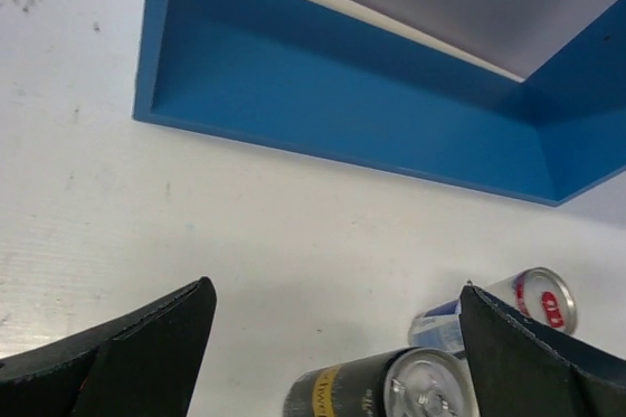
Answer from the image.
The depth at the dark can at pixel [400, 406] is 20 cm.
Laterally, the dark can at pixel [400, 406] lies away from the gripper tips by 3 cm right.
